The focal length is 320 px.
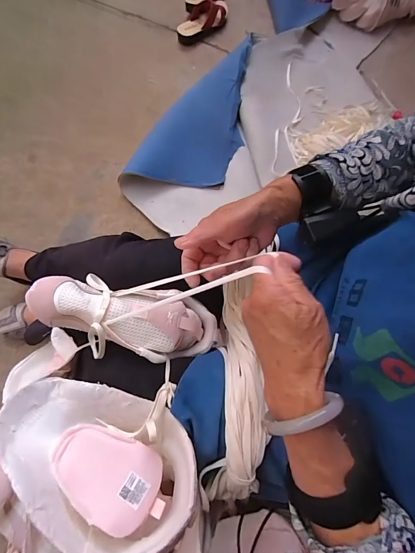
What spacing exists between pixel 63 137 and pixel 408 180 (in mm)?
937

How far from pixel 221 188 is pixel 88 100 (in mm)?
528

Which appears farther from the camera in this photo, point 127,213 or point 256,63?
point 256,63

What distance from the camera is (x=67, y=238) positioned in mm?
843

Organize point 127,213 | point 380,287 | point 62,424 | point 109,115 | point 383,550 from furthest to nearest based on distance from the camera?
point 109,115
point 127,213
point 62,424
point 380,287
point 383,550

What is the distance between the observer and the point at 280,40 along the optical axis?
1050 millimetres

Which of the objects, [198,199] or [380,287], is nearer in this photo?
[380,287]

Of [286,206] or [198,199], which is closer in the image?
[286,206]

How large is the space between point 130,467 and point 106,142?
0.897 m

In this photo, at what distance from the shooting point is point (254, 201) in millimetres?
343

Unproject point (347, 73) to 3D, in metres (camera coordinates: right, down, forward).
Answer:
(0.475, -0.699, 1.106)

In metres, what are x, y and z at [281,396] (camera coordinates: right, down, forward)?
(0.057, 0.093, 0.257)

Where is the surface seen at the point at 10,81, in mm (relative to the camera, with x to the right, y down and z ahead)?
(-648, -641, 990)

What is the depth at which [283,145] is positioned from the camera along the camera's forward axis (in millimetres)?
975

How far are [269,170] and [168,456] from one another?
2.565ft

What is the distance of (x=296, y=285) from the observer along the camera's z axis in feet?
0.894

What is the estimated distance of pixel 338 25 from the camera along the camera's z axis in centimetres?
116.2

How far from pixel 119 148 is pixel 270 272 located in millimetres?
845

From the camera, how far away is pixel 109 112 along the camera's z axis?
0.990 metres

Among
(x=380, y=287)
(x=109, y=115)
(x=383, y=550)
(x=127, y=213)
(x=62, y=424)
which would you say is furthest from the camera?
(x=109, y=115)

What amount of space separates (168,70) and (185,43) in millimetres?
149

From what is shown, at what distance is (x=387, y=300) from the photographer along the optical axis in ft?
0.945

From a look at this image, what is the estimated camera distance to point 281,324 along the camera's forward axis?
0.253 m
